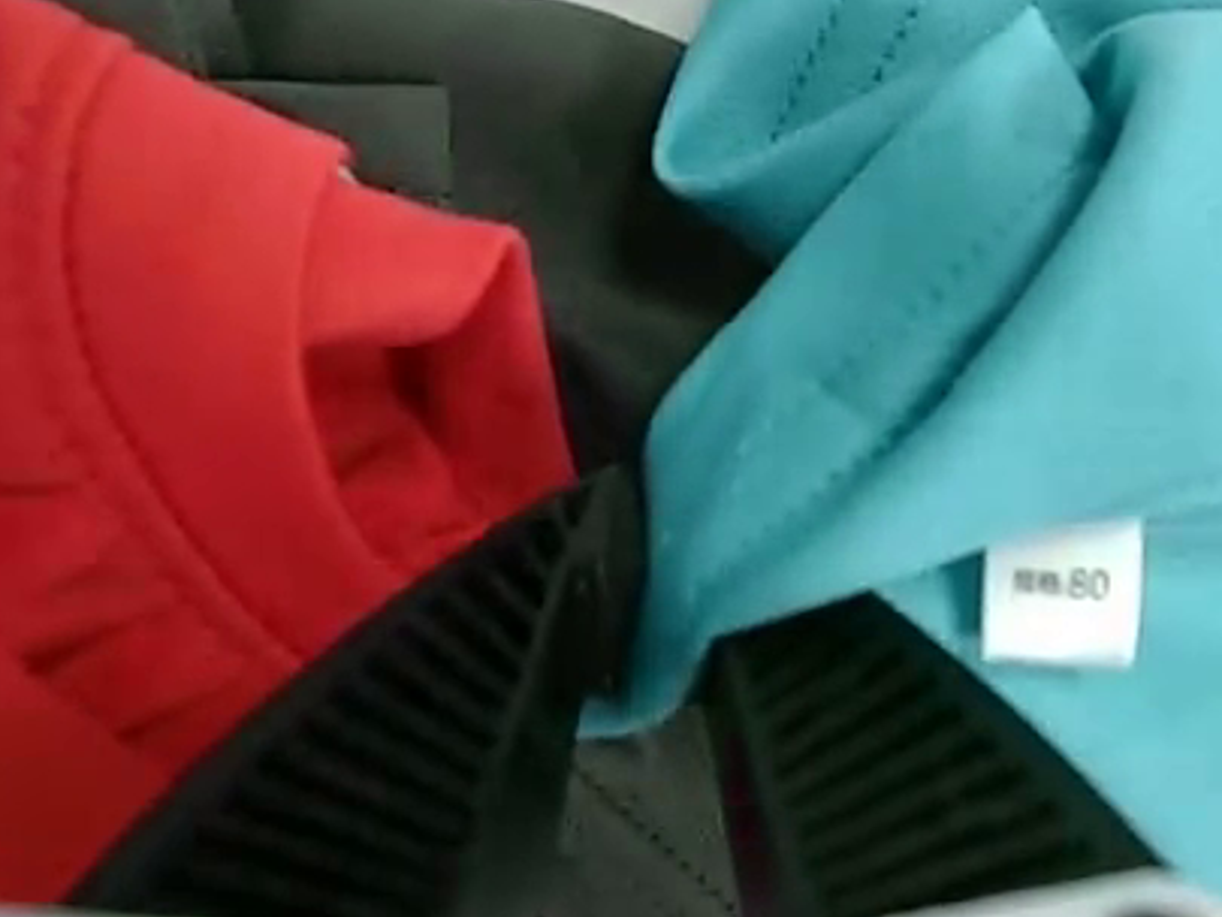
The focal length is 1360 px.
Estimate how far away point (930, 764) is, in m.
0.096
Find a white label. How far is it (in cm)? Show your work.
Location: (1063, 586)
Edges: (985, 592), (1142, 592)
Size in pixels = 1142 - 985 = 157 px
Actual size: about 1.5 cm
Distance = focal length * actual size / size in pixels = 1360 * 1.5 / 157 = 13.0 cm
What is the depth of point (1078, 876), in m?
0.086
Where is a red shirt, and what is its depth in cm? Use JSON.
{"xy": [131, 396], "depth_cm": 10.7}
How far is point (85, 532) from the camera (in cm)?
11.1
